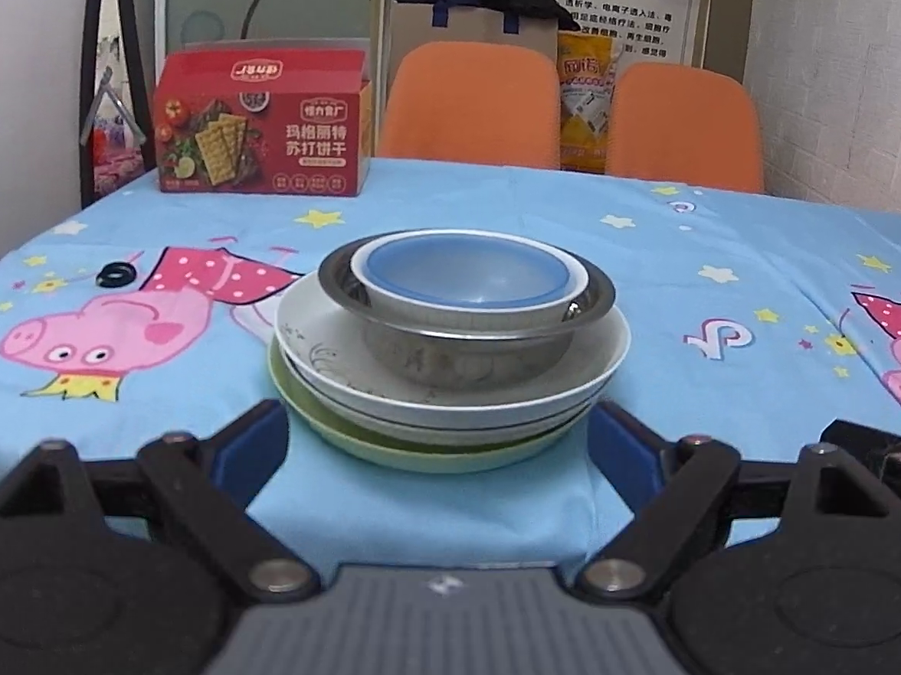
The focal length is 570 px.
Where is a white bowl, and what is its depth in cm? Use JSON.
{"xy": [442, 278], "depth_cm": 30.9}
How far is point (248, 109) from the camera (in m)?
0.541
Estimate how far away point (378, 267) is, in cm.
28.4
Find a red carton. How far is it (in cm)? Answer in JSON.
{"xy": [250, 119], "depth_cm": 54.6}
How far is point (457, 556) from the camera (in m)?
0.200
